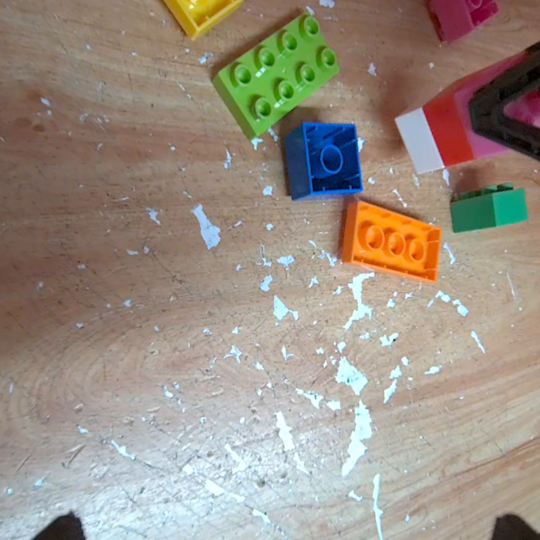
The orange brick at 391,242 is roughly three centimetres across.
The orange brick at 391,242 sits twenty-five centimetres from the camera.
